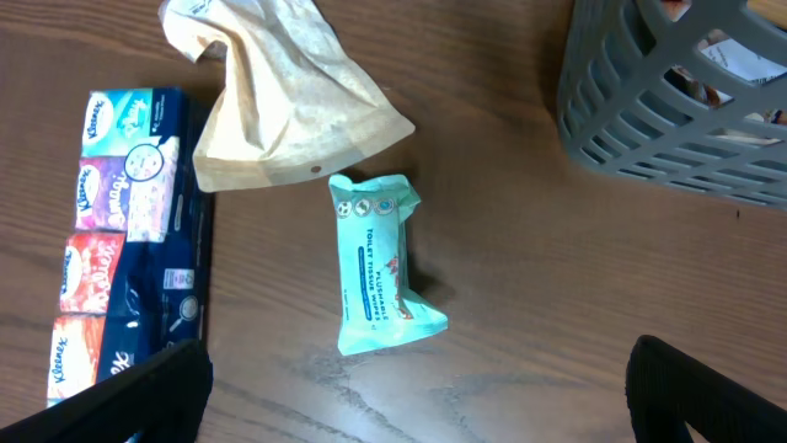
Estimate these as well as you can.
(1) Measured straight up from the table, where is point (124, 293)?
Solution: Its height is 6.2 cm.
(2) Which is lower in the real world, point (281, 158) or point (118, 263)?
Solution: It's point (281, 158).
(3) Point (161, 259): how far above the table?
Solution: It's 4.7 cm up.
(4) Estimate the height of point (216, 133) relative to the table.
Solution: Its height is 5.2 cm.
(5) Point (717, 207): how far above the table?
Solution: Its height is 0.0 cm.
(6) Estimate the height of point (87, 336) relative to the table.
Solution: Its height is 6.3 cm.
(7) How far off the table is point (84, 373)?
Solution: It's 6.2 cm up.
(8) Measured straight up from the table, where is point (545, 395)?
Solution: Its height is 0.0 cm.
